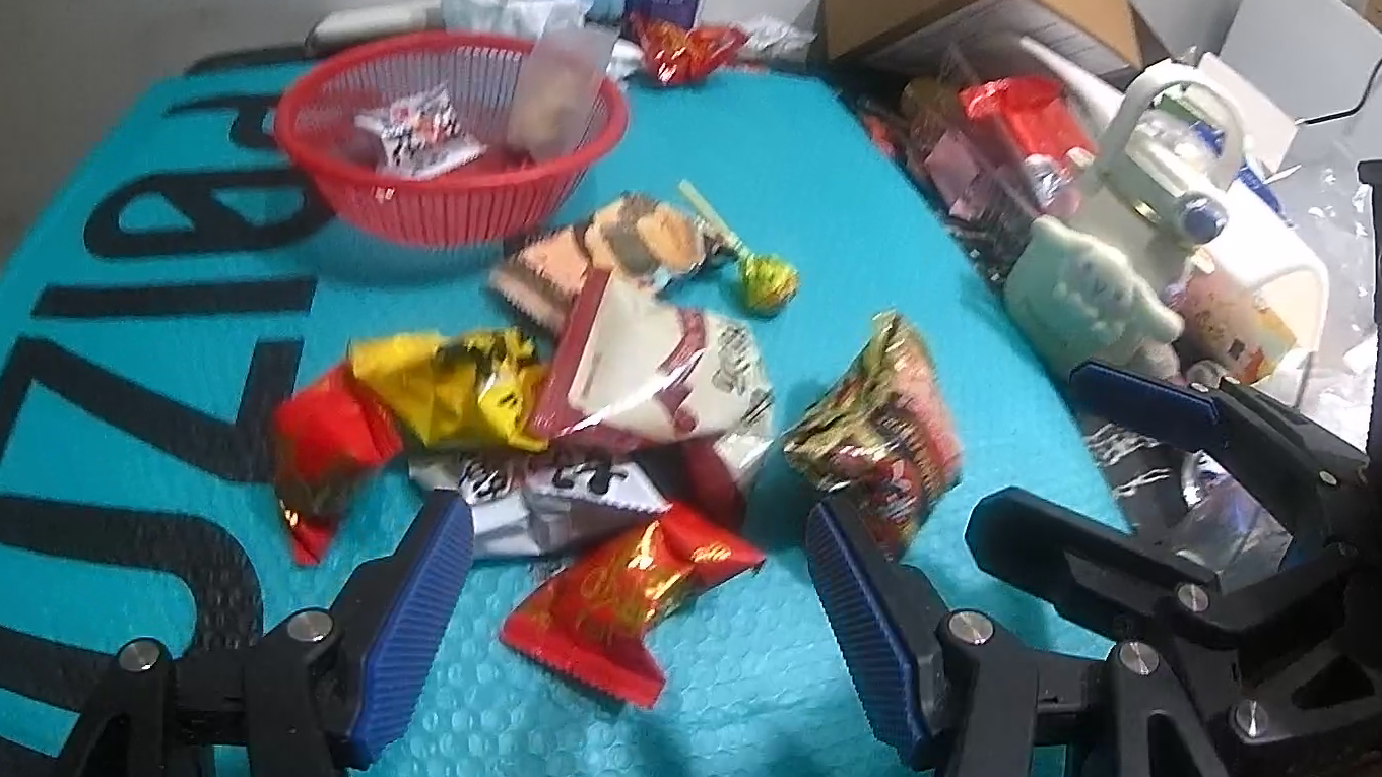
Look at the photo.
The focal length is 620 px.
(1) To blur out the yellow packet at [464, 393] for privacy, which half of the image should I blur, right or left?
Solution: left
(2) In a coordinate system for this image where y increases upward, would the red packet at [588, 619] get a higher y value than the yellow packet at [464, 393]?
Solution: no
